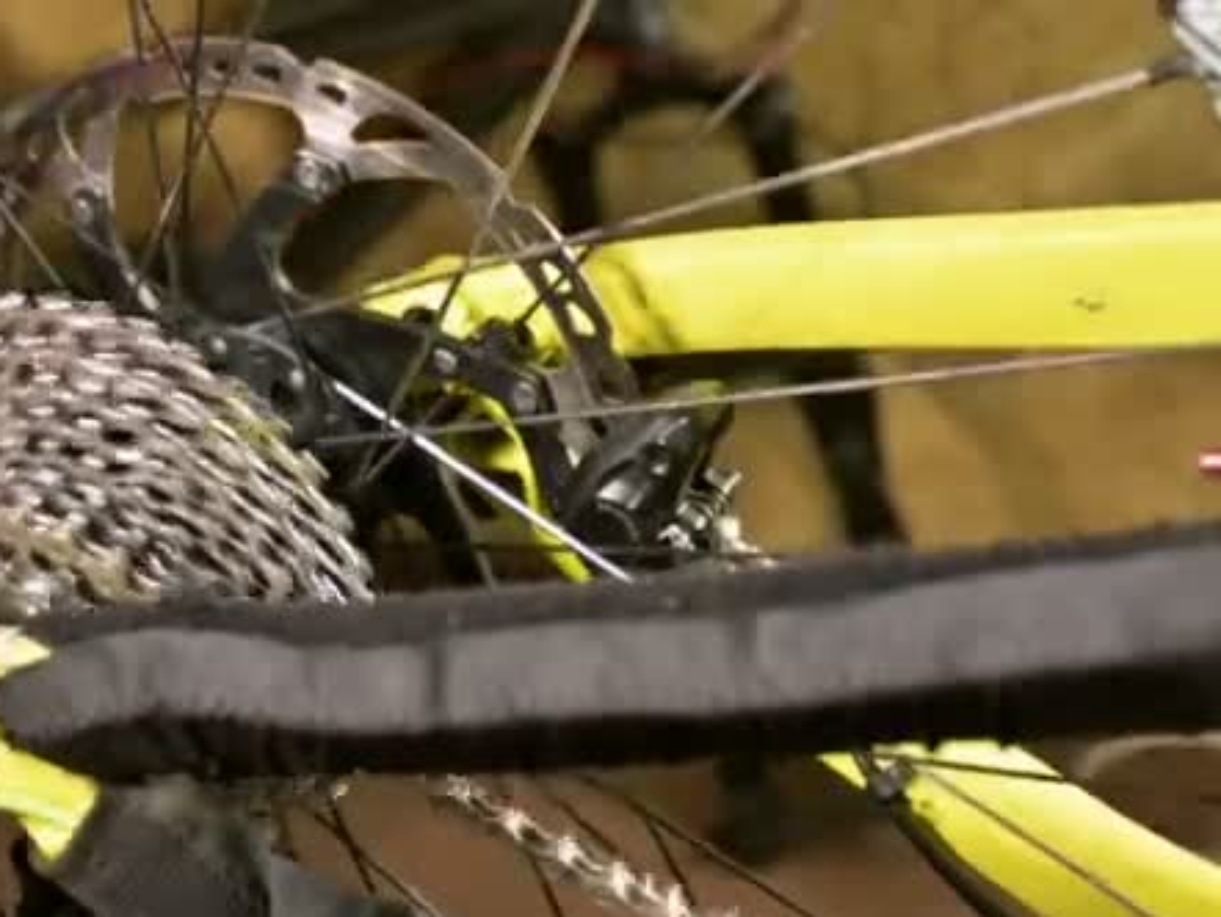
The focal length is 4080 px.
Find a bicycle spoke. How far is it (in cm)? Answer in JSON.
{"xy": [774, 396], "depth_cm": 102.8}
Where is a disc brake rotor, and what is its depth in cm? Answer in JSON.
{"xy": [308, 180], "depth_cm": 109.7}
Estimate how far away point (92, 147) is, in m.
1.121
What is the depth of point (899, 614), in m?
0.722
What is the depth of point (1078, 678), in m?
0.710
